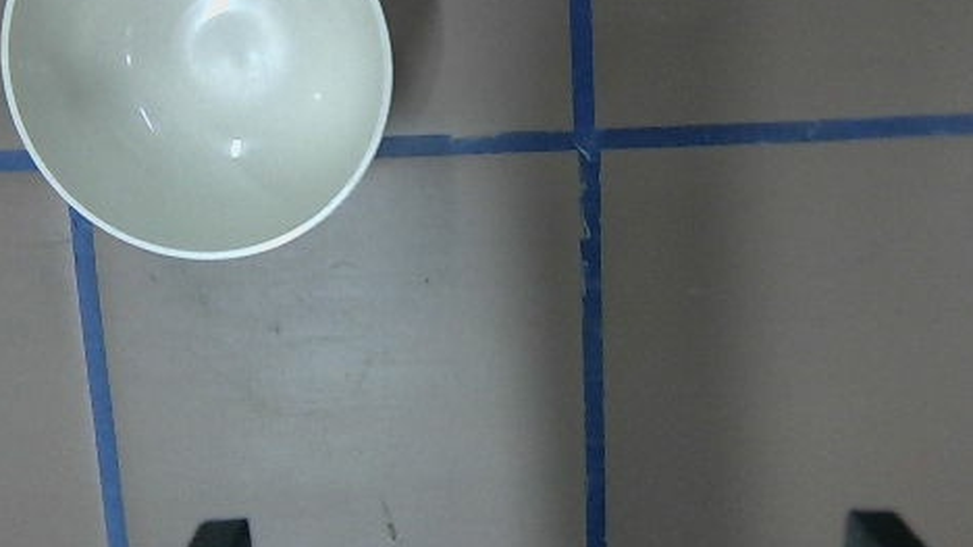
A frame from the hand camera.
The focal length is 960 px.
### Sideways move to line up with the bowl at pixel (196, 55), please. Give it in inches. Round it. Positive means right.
-5

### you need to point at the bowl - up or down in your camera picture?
up

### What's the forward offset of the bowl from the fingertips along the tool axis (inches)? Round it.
12

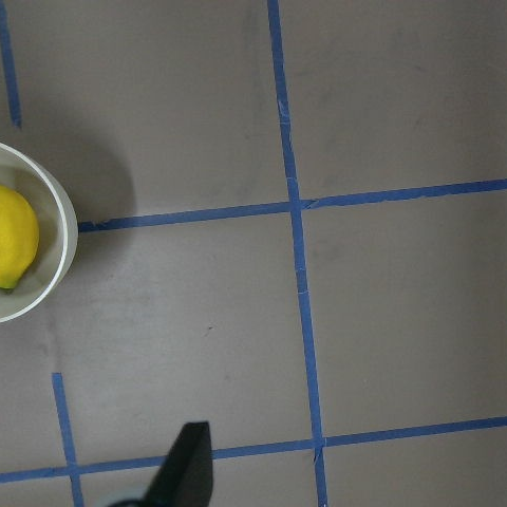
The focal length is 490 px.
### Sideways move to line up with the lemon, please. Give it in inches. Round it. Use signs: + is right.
-11

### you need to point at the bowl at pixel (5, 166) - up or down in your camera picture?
up

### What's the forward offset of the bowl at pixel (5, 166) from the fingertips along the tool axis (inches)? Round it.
12

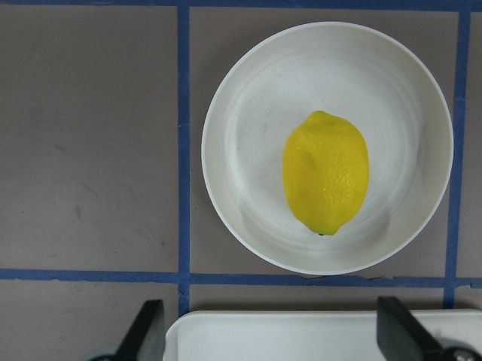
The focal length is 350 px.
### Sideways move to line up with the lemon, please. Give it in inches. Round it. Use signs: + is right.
2

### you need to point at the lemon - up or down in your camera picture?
up

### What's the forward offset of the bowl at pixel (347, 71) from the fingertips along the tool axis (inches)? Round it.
6

